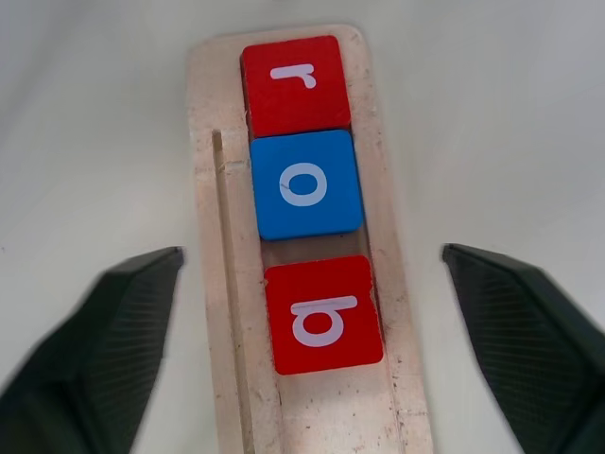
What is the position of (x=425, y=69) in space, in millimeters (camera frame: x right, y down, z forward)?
(47, -57, 134)

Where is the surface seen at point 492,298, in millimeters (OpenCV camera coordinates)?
(41, 15, 79)

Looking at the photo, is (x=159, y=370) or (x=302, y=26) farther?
(x=302, y=26)

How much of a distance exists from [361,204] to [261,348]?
5.3cm

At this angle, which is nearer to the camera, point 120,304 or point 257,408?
point 120,304

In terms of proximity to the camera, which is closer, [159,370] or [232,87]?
[159,370]

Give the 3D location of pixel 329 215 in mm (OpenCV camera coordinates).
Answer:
(9, -3, 110)

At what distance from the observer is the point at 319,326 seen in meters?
0.105

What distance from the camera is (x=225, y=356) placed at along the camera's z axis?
11.1cm

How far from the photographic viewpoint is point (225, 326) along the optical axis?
11.2 centimetres

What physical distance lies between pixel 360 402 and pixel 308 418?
1.6 centimetres

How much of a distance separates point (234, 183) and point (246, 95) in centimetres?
2.9

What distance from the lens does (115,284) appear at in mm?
71

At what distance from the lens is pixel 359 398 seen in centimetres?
11.1

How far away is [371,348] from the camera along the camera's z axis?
0.104m

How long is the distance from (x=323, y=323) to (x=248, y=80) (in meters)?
0.078

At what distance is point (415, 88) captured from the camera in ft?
0.438

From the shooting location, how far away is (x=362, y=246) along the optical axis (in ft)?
0.379

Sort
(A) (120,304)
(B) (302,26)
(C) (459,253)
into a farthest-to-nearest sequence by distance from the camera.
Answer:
(B) (302,26) > (C) (459,253) > (A) (120,304)

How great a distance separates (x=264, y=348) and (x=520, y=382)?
0.066 meters

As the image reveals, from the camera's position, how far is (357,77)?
12.3 cm

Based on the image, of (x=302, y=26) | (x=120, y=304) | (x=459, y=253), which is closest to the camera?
(x=120, y=304)
